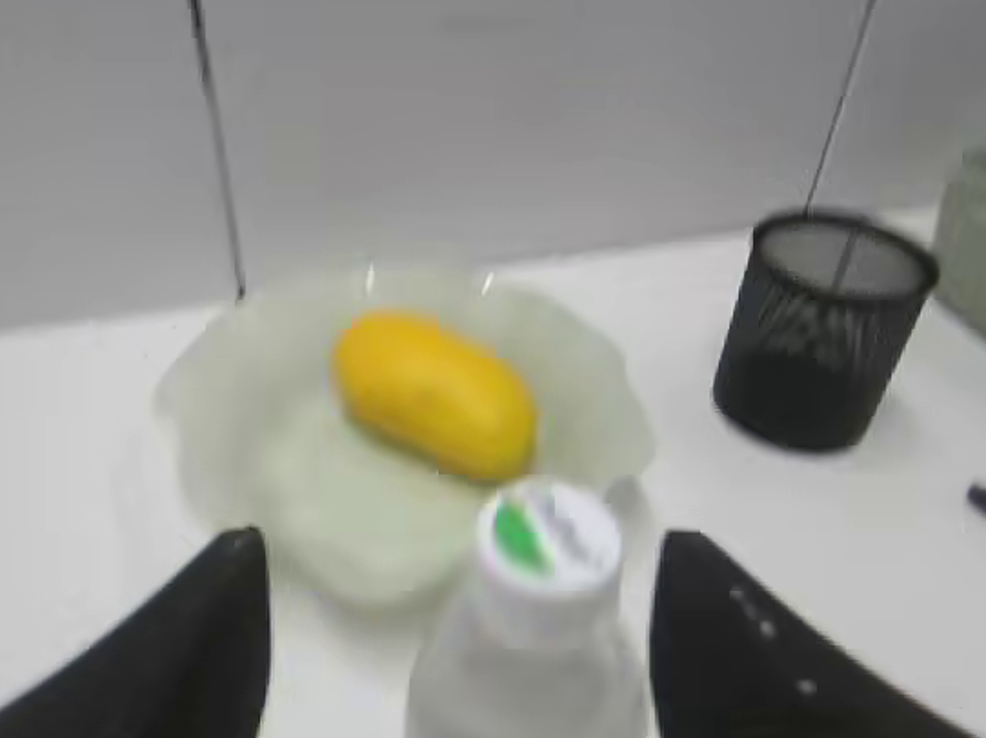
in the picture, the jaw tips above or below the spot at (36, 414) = Below.
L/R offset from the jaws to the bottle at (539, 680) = 1.8 centimetres right.
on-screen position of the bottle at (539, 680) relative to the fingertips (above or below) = Below.
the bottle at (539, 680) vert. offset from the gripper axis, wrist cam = 5.5 centimetres down.
